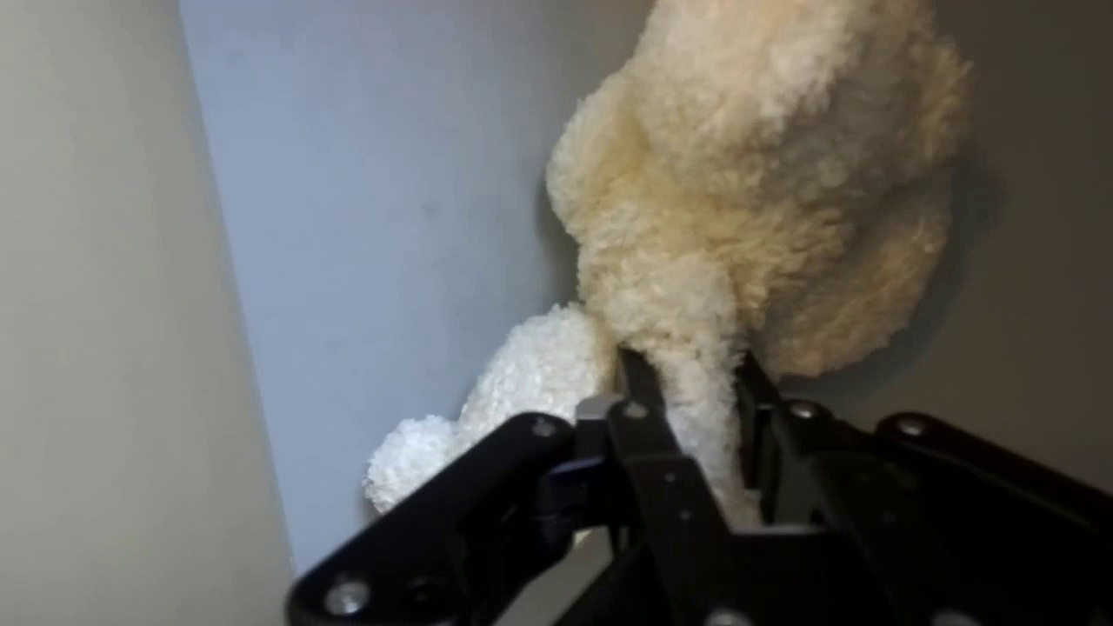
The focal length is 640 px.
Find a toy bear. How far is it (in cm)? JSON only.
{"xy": [757, 192], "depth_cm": 14.5}
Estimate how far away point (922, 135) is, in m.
0.145
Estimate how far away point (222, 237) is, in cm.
20.0
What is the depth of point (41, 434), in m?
0.128
